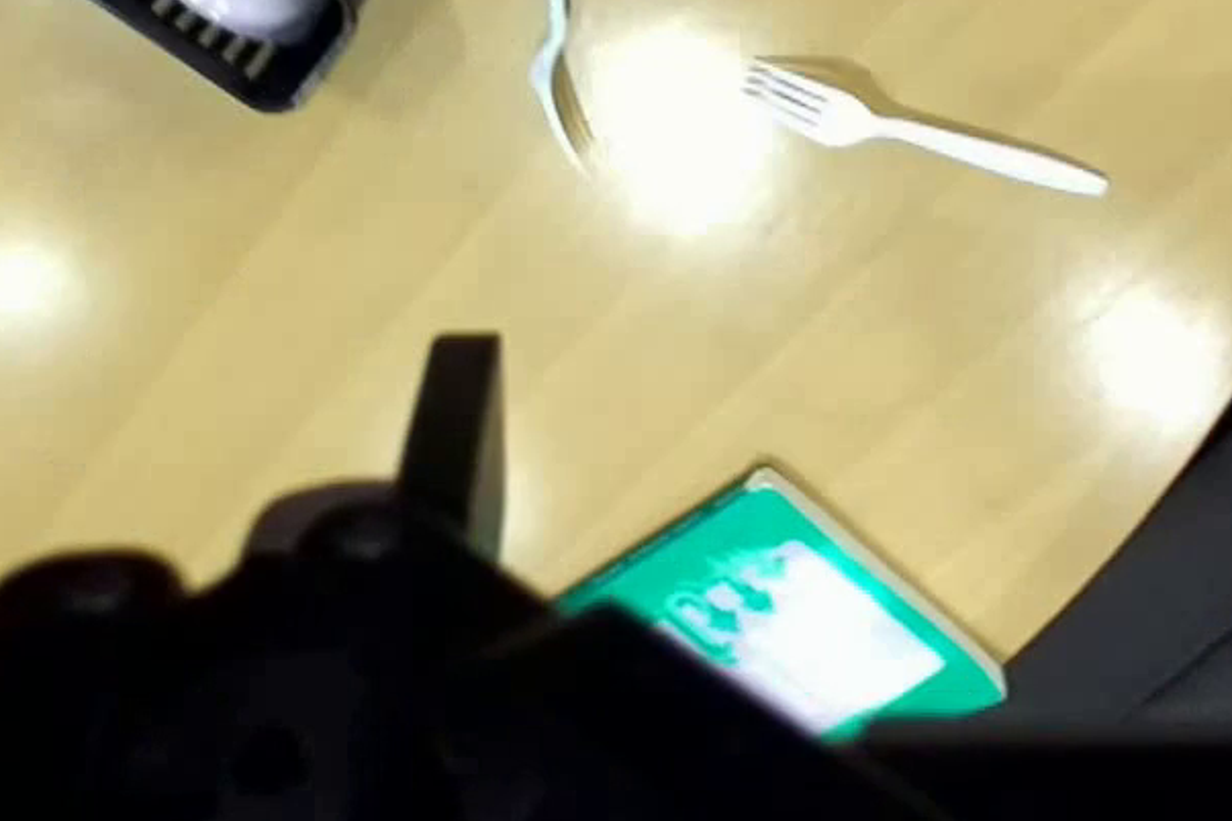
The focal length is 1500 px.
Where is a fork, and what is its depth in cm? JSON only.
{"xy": [814, 109], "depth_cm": 63.4}
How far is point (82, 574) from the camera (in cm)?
10.6
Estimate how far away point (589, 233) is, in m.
0.688
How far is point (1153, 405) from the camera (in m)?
0.701
